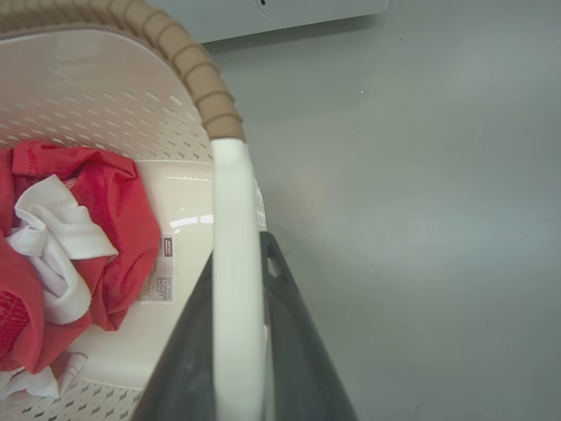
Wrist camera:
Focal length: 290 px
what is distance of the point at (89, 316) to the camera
It's roughly 18.6 centimetres from the lens.
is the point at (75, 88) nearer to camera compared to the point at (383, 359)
yes
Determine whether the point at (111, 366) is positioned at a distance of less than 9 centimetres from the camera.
no
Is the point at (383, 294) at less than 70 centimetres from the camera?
yes
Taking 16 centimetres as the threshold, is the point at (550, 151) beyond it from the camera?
yes
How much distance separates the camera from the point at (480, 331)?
Roughly 33.3 centimetres from the viewpoint.
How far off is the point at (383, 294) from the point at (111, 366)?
Close to 29.8 centimetres.
